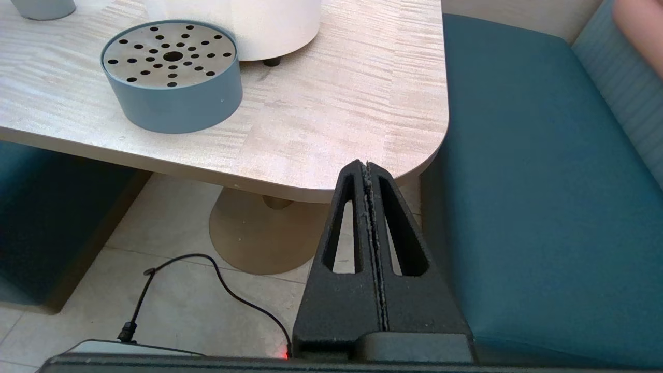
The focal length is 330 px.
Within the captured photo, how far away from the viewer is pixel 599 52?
46.21 inches

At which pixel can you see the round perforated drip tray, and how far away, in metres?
(172, 74), 0.289 metres

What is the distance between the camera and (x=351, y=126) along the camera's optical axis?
1.113ft

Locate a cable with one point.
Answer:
[240,298]

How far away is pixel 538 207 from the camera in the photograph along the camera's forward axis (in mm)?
674

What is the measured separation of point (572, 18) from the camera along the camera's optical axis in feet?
4.404

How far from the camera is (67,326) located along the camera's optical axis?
0.842 metres

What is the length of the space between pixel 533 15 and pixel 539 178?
0.998 metres

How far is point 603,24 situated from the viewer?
1.247 metres

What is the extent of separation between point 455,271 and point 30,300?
95.9 centimetres

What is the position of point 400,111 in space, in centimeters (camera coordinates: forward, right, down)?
(36.4, 7.6, -8.4)

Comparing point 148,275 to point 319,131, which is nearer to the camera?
point 319,131

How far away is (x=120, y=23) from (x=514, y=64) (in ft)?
3.442

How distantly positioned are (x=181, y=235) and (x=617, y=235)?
1100mm

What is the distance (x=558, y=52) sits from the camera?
1.120 meters

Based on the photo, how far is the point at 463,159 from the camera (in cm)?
75.1

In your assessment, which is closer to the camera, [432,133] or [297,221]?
[432,133]

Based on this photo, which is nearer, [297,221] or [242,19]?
[242,19]

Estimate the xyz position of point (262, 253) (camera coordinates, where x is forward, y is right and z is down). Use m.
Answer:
(1.002, -0.209, 0.201)
